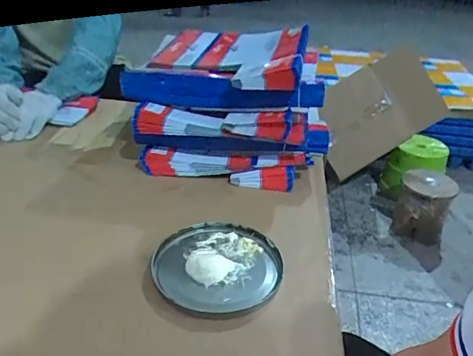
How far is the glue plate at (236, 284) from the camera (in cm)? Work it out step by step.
Opposite edges: (150, 266), (284, 266)
True span ~ 17.7 cm
Span in pixels = 284 - 150 = 134 px
Focal length ~ 440 px
Depth = focal length * true span / span in pixels = 440 * 17.7 / 134 = 58.1 cm
